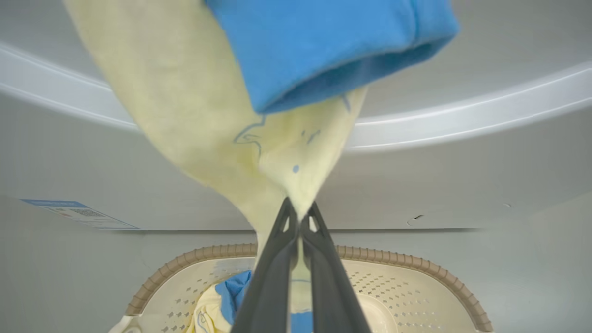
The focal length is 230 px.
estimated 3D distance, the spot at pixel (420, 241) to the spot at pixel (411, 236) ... 1.2 cm.
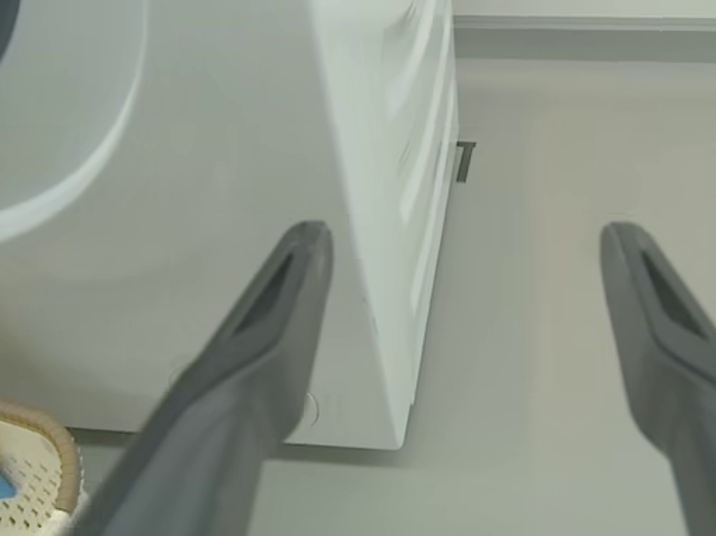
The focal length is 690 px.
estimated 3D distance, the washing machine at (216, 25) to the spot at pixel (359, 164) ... 8.5 cm.
